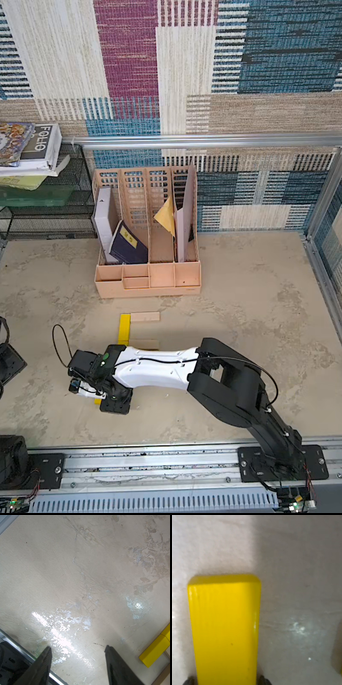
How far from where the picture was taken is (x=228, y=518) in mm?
65

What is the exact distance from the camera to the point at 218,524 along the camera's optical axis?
2.54 inches

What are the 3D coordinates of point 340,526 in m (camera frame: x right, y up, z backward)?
(0.036, 0.030, -0.078)

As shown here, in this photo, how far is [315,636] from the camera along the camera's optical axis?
0.312 ft

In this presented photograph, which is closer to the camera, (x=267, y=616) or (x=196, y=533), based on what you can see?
(x=196, y=533)

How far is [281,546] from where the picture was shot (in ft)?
0.24

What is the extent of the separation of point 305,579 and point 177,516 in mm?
64

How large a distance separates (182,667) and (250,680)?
0.04m

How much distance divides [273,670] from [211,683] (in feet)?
0.13

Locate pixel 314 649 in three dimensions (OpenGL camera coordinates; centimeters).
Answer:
(3.3, -2.7, -9.8)

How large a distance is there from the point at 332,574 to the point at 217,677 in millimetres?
75

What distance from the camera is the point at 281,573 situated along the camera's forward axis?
78 mm

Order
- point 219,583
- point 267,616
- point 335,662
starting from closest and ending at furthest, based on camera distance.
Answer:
point 219,583 → point 267,616 → point 335,662

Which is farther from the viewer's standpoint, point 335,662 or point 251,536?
point 335,662

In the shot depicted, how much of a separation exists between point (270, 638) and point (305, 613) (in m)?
0.02

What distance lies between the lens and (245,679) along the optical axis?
0.266 ft

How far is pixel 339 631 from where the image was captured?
98 millimetres

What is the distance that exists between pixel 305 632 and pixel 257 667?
34mm

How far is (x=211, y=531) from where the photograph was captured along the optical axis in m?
0.07

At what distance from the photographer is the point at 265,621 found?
0.278ft

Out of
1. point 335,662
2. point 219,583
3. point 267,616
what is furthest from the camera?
point 335,662

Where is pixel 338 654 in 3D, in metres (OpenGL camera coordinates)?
(0.047, -0.031, -0.103)

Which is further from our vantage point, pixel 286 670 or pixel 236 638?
pixel 286 670
